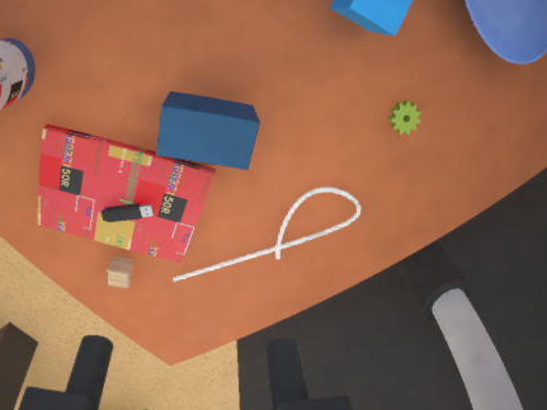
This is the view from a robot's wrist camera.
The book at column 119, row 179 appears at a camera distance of 30 cm.
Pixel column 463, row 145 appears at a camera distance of 34 cm.
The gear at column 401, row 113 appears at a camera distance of 31 cm.
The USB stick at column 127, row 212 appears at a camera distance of 31 cm.
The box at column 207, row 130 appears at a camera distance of 24 cm.
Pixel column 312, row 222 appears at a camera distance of 37 cm.
